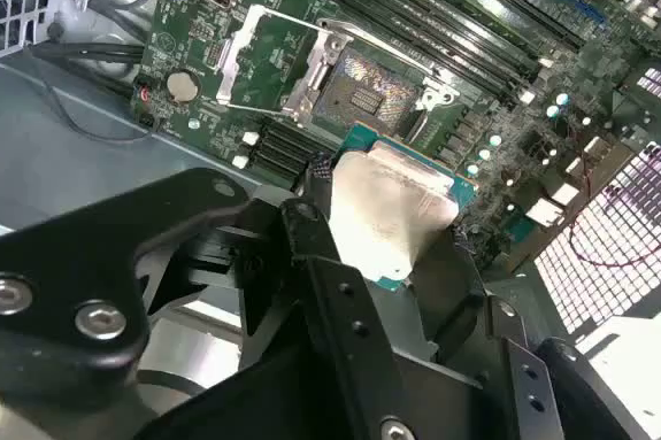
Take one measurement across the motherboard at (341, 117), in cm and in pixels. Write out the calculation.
Actual size ≈ 33.0 cm
Edges: (137, 117), (610, 117)
Apparent size = 610 − 137 = 473 px
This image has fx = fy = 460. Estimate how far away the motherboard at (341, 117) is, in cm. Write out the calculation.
Depth = focal length × actual size ÷ apparent size = 460 × 33.0 ÷ 473 = 32.1 cm
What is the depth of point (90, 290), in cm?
6.4
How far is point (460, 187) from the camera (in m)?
0.159
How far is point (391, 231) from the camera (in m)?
0.154
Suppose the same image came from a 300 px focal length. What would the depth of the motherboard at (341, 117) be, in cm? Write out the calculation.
Depth = focal length × actual size ÷ apparent size = 300 × 33.0 ÷ 473 = 20.9 cm
